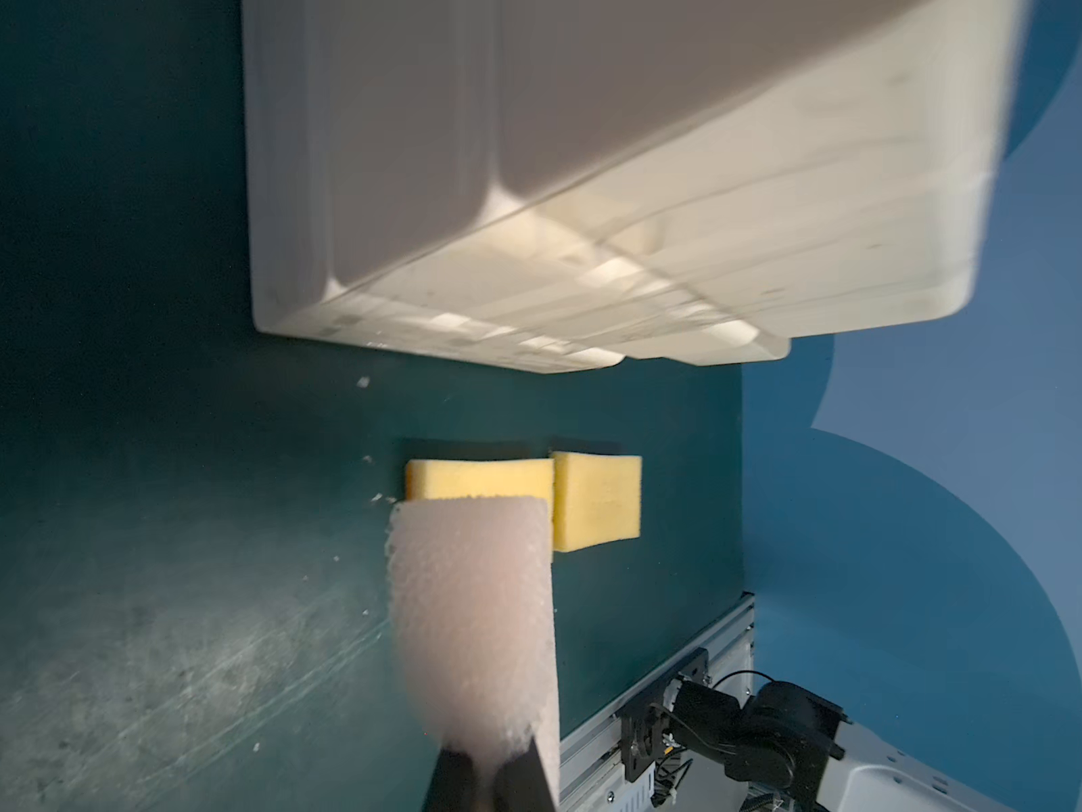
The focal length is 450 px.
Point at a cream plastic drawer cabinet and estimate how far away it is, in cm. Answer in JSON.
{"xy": [615, 211], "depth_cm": 9.2}
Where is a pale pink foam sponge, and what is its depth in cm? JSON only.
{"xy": [473, 617], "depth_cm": 8.1}
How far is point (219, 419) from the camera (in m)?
0.190
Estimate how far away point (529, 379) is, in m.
0.324
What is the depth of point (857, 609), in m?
0.613
